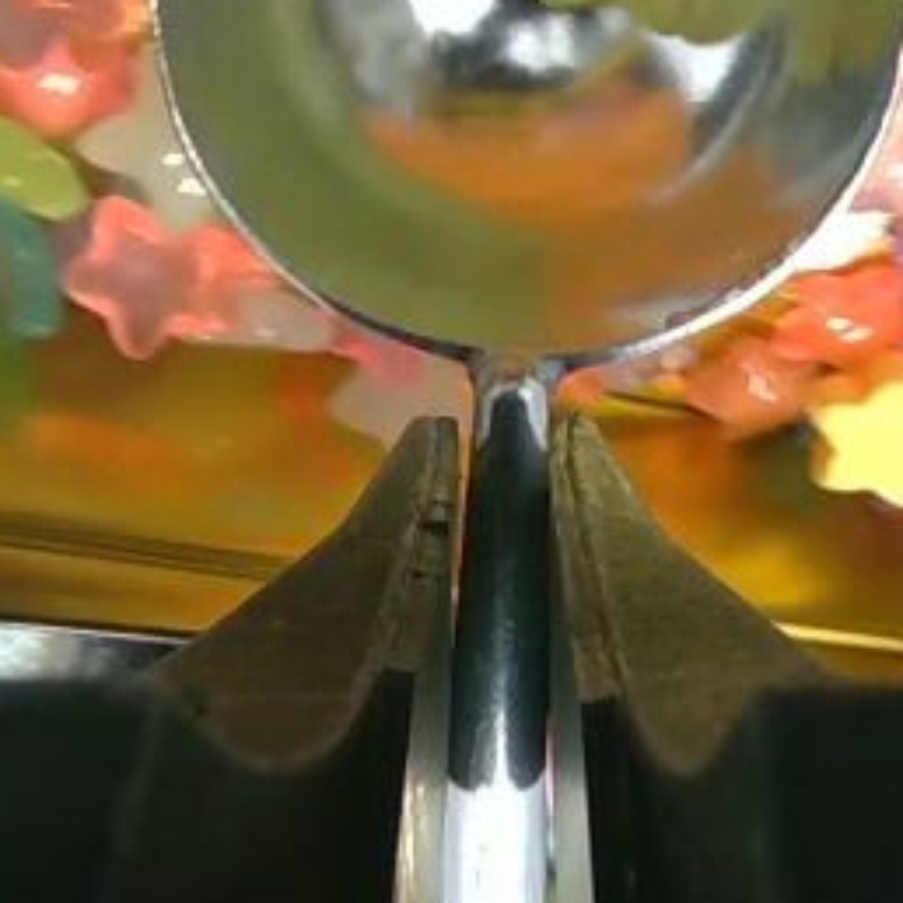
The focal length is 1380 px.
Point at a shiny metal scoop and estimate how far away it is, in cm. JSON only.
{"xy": [512, 183], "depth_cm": 11.7}
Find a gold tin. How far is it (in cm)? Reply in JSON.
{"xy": [78, 484], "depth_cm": 16.2}
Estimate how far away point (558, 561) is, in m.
0.11
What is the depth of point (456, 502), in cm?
11.8
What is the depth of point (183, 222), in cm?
15.7
